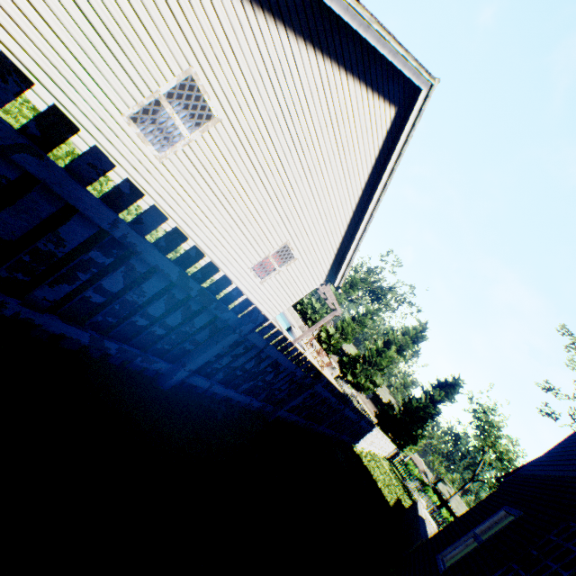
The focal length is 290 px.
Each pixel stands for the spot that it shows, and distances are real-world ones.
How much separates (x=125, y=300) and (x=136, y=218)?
2.19 ft

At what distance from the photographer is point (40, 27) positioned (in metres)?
4.12

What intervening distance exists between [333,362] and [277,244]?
5421 cm

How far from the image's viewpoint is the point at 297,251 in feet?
32.0

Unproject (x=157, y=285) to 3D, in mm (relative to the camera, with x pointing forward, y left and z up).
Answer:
(2158, 981, 17)

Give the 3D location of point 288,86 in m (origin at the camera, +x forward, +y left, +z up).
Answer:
(6.21, -0.01, 4.34)

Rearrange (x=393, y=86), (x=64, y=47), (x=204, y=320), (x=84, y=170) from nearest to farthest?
(x=84, y=170) → (x=204, y=320) → (x=64, y=47) → (x=393, y=86)

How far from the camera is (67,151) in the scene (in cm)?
411

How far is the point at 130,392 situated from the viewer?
2.38m

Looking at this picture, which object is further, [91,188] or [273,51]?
[273,51]

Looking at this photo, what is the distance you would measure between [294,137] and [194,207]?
9.77 ft

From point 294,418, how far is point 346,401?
177cm

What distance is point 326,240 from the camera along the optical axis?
10.1 metres

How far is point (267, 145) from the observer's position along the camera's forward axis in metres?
6.84

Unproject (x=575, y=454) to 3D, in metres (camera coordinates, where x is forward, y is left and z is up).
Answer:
(5.39, -5.39, -3.11)

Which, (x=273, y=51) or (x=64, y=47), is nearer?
(x=64, y=47)

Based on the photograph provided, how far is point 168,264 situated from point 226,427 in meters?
2.49

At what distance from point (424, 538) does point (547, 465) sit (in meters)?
3.35

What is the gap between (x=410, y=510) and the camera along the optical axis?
42.6 feet

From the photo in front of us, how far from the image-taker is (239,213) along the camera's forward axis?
7715 millimetres

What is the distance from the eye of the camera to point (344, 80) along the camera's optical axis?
6695mm

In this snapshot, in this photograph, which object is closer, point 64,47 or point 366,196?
point 64,47

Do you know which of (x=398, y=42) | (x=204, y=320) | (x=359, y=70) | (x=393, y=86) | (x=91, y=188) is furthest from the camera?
(x=393, y=86)
